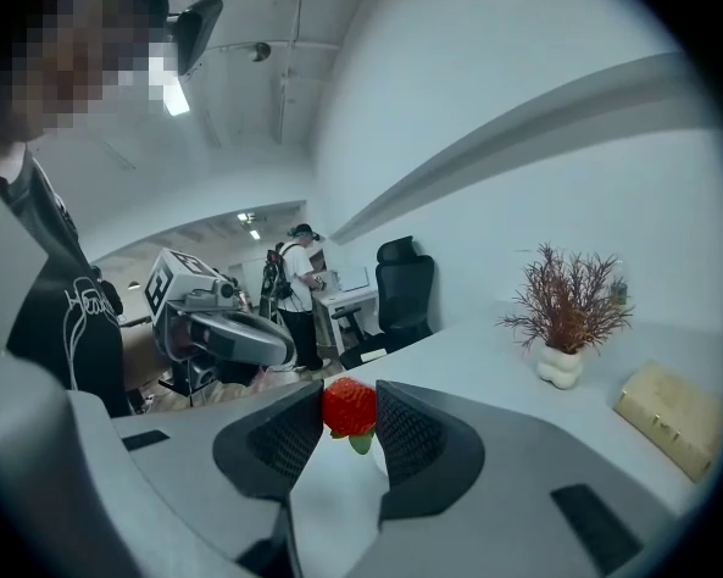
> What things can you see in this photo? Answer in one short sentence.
I can see a strawberry in a gripper, a white table with a reddish plant in a white vase and a beige book-like object, a black office chair, another desk, and two people.
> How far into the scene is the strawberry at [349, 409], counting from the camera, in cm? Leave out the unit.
9
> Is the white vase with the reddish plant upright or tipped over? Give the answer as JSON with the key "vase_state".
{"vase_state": "upright"}
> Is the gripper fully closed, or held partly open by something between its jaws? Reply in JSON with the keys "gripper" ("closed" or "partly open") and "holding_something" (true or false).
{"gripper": "partly open", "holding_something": true}
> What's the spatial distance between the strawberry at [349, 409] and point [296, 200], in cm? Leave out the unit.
285
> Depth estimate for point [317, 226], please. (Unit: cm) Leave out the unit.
259
